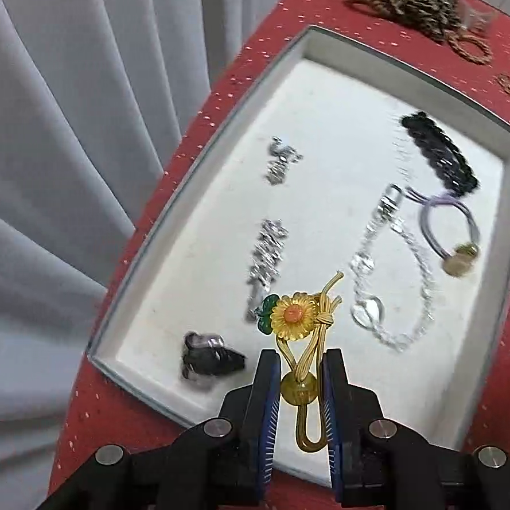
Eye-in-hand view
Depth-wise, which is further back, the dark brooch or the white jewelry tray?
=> the white jewelry tray
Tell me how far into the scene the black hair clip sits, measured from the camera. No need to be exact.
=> around 25 centimeters
